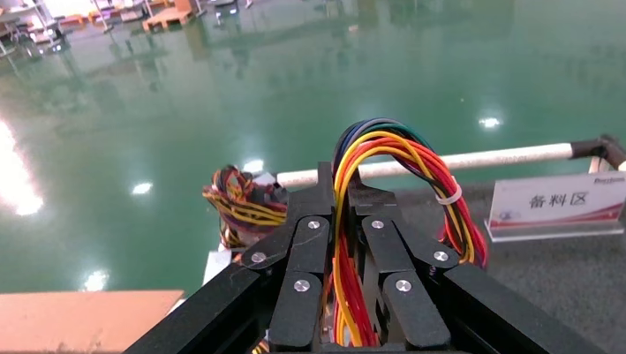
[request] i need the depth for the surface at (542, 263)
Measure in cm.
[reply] Approximately 56.6 cm
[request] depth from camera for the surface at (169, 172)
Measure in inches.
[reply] Approximately 100.9 in
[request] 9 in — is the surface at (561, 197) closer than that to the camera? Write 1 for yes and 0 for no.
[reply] 0
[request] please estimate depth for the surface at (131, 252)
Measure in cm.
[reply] Approximately 202.0 cm
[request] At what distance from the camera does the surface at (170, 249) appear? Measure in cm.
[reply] Approximately 199.8 cm
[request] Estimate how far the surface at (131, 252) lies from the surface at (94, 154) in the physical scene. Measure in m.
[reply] Approximately 1.298 m
